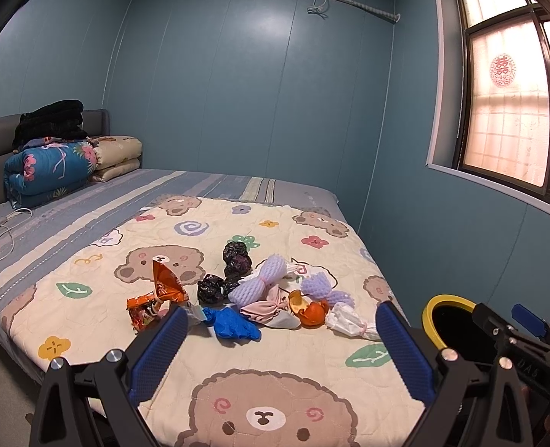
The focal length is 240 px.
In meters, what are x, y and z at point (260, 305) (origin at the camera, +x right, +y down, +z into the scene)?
(-0.028, 0.151, 0.414)

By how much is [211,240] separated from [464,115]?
1.342m

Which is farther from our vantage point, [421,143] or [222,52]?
[222,52]

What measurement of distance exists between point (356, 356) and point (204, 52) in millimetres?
2243

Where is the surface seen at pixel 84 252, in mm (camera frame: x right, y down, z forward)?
(-523, 68, 480)

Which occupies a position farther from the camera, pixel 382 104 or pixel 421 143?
pixel 382 104

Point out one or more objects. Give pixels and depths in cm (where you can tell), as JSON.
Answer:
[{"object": "bear-print quilt", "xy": [266, 366], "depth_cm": 30.0}, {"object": "blue glove", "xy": [232, 324], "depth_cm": 34.8}, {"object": "window", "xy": [518, 107]}]

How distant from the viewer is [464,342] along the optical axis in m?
0.416

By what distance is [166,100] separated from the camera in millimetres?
1733

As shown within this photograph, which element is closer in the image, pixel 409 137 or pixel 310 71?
pixel 409 137

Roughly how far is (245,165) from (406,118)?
128.9cm

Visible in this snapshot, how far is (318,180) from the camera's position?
187.9 cm

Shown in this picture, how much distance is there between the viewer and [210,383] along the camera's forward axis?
0.256 meters

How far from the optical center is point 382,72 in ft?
4.919

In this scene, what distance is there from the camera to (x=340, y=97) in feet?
5.349

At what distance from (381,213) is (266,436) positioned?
157.1cm

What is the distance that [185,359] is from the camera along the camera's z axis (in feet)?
0.945

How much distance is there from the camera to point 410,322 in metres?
0.894
